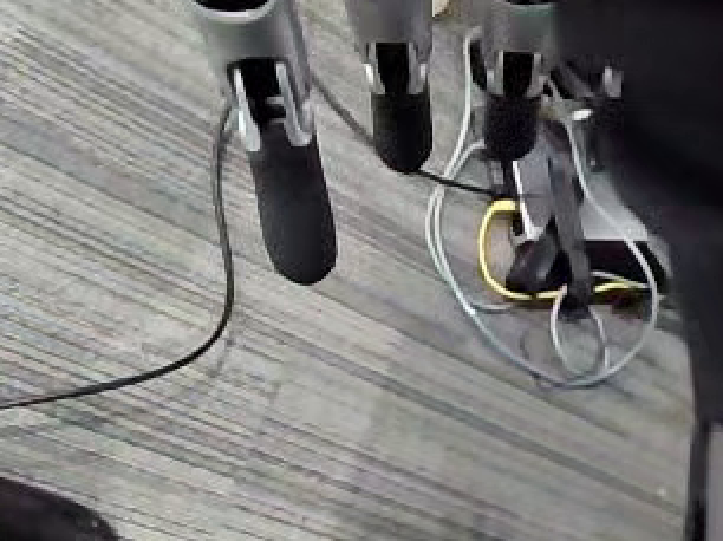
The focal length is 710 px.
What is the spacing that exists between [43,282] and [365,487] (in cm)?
29.3

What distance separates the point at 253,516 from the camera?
57.2 cm

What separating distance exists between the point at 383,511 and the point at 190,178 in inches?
12.83

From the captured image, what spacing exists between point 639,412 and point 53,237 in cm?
57.7

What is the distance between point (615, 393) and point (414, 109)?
0.640 metres

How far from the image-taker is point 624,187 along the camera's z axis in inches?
2.34

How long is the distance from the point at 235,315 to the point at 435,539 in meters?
0.258

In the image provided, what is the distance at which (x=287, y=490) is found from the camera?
586 millimetres

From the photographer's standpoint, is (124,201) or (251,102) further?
(124,201)

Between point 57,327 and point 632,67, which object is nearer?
point 632,67

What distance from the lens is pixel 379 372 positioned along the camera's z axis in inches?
25.41

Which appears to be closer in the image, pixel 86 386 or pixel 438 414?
pixel 86 386

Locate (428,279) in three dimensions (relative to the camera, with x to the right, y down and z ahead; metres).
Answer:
(0.067, 0.010, 0.693)

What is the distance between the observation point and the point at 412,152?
0.605 feet

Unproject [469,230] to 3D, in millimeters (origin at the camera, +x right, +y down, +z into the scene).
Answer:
(111, -40, 722)

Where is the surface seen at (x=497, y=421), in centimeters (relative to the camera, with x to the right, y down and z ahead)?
(13.2, 14.6, 67.3)

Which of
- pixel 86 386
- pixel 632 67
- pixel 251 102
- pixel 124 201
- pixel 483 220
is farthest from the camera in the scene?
pixel 483 220

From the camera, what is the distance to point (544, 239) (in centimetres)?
70.5

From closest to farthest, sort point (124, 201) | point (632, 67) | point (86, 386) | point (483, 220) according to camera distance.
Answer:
1. point (632, 67)
2. point (86, 386)
3. point (124, 201)
4. point (483, 220)

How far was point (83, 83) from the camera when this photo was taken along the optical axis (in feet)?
2.076

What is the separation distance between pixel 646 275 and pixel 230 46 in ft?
2.206

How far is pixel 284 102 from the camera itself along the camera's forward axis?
0.127 meters

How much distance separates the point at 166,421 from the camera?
0.574m
